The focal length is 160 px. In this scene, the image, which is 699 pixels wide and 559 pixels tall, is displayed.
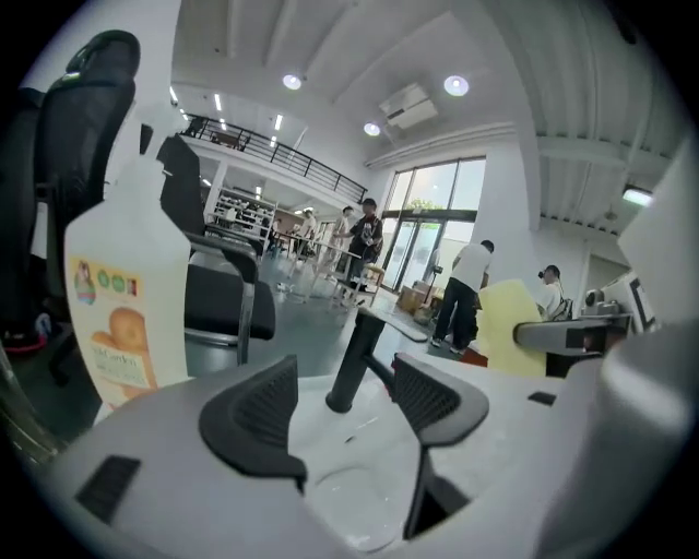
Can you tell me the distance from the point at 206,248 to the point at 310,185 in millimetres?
5589

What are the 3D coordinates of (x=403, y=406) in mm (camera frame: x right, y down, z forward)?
(37, 87, 89)

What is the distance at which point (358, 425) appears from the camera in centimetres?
21.6

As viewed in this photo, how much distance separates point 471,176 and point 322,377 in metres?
5.27

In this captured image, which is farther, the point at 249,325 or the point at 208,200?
the point at 208,200

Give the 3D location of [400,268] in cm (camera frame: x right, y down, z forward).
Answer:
(162.7, -23.8, 488.0)

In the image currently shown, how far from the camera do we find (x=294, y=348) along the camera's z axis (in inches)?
42.14

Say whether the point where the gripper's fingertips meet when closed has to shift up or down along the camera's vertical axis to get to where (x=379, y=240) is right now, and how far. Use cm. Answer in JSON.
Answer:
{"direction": "up", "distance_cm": 55.2}

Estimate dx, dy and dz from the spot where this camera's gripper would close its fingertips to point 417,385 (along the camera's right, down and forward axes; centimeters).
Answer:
(3.2, 0.9, -3.1)

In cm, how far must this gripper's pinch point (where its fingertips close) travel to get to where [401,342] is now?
195.8

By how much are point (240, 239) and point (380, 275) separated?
1.43 metres

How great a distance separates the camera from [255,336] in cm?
43.9

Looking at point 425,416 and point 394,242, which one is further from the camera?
point 394,242

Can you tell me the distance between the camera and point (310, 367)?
0.94 metres

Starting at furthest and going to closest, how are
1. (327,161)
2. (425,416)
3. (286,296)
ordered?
(327,161)
(286,296)
(425,416)

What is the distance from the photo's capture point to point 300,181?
4798mm

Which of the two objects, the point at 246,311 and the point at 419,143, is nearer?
the point at 246,311

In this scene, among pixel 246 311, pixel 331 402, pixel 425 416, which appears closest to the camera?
pixel 425 416

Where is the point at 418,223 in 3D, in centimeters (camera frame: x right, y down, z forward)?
(214.6, -157.2, 456.8)

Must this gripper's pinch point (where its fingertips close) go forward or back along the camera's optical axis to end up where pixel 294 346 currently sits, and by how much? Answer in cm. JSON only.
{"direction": "forward", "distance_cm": 98.6}

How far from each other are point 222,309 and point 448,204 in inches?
196.91

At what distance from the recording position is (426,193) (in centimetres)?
440.7

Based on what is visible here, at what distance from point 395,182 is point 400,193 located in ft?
2.02

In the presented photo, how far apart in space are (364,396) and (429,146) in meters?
5.80

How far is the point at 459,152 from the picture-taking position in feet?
10.93

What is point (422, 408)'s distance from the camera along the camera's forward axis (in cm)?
7.2

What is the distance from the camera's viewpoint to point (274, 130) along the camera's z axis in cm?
392.7
